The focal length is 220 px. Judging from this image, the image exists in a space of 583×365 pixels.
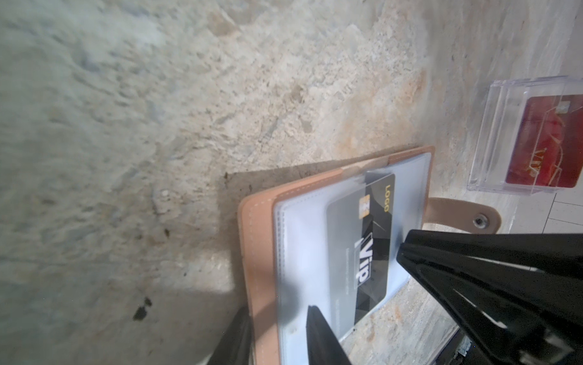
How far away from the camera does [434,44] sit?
0.473 feet

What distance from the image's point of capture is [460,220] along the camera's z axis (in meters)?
0.152

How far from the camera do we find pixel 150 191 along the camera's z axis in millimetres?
60

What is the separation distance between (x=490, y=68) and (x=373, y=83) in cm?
19.0

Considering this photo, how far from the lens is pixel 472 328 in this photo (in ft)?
0.398

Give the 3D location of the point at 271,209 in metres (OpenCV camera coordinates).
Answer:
(-0.008, 0.010, 0.081)

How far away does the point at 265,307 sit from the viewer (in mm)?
87

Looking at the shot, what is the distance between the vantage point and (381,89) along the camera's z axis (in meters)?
0.119

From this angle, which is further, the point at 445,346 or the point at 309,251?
the point at 445,346

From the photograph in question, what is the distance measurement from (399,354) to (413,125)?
0.224m

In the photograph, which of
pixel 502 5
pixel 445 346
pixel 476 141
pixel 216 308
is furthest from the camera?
pixel 445 346

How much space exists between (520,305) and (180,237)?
0.492 feet

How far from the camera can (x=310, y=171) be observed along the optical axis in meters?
0.097

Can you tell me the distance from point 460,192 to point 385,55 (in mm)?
198

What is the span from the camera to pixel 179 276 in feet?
0.225

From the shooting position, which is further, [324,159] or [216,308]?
[324,159]

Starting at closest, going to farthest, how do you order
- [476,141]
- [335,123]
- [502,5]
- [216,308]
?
[216,308], [335,123], [502,5], [476,141]

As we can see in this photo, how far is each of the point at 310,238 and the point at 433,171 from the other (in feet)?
0.478

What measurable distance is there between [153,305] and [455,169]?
0.259 m

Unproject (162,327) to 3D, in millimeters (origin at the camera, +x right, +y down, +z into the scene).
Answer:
(-43, 45, 68)

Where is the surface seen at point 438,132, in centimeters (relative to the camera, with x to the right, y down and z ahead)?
(11.4, -3.6, 17.6)

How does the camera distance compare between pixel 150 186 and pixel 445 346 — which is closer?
pixel 150 186

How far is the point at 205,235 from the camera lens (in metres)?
0.072
